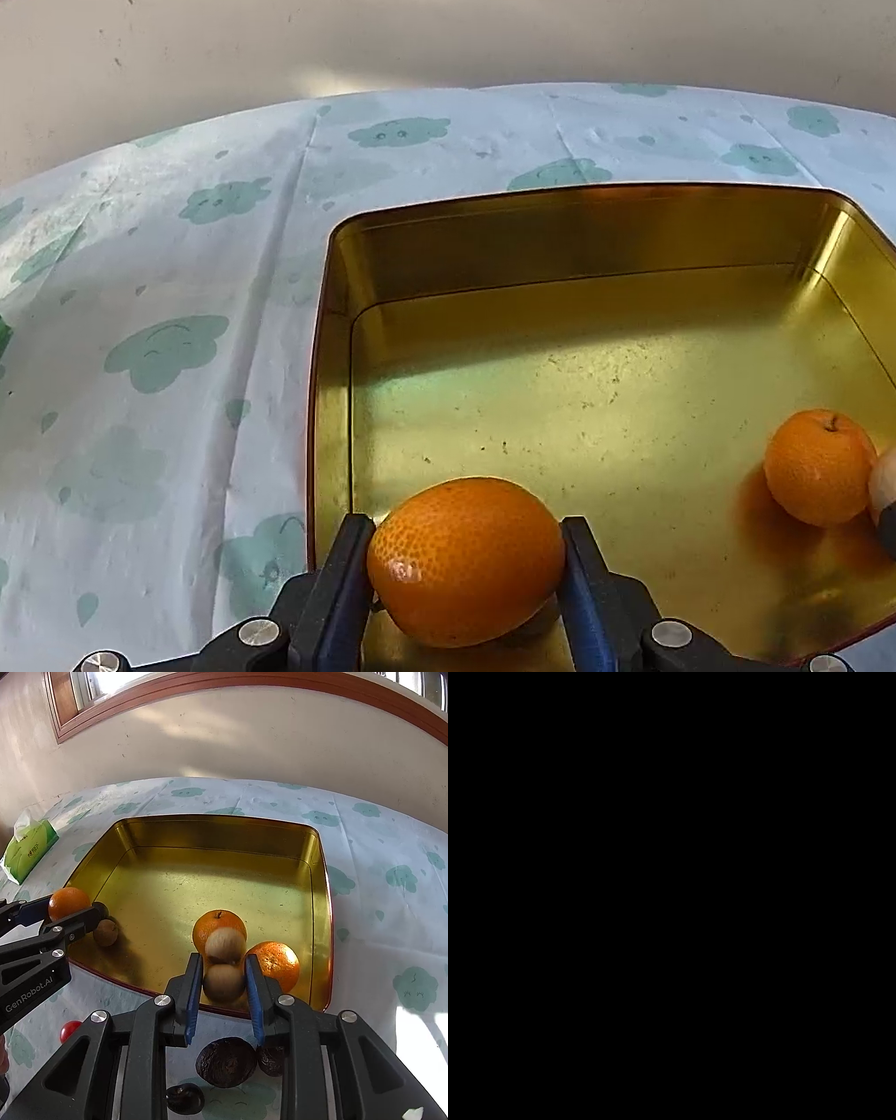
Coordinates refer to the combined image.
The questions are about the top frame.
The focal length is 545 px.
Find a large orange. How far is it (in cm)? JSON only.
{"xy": [465, 563], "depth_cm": 9.6}
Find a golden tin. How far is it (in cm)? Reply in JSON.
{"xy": [593, 232], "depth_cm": 21.4}
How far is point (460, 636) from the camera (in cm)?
9.9
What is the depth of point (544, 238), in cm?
21.4
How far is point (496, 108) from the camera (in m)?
0.35
